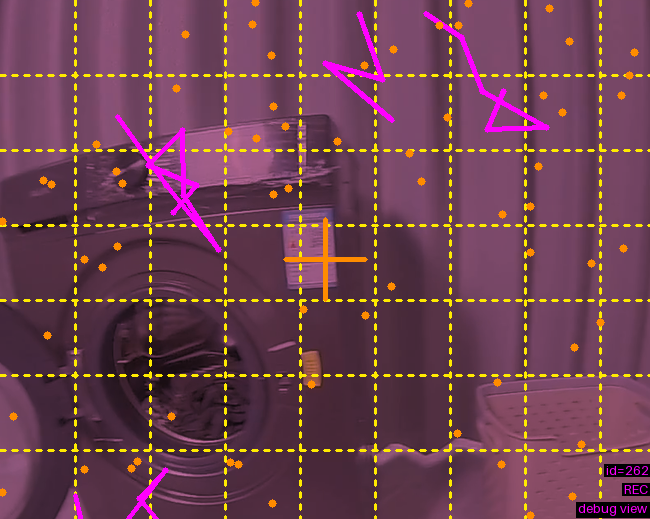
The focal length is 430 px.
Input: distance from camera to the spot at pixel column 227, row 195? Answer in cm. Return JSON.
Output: {"value_cm": 62.6}
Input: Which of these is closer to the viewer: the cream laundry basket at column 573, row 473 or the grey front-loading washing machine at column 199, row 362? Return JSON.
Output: {"value": "cream laundry basket"}
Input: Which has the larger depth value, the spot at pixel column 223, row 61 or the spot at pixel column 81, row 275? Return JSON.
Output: {"value": "spot at pixel column 223, row 61"}
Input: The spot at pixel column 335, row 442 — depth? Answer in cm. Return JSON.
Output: {"value_cm": 64.1}
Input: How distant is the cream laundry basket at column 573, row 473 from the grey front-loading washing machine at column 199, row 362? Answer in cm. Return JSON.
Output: {"value_cm": 73.9}
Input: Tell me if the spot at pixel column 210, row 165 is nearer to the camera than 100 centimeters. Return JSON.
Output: {"value": true}
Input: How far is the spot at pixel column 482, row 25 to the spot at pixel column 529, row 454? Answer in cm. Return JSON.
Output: {"value_cm": 104.7}
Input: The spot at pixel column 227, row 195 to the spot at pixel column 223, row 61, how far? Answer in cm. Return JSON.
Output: {"value_cm": 74.1}
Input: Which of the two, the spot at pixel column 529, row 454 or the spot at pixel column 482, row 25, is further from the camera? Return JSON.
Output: {"value": "spot at pixel column 482, row 25"}
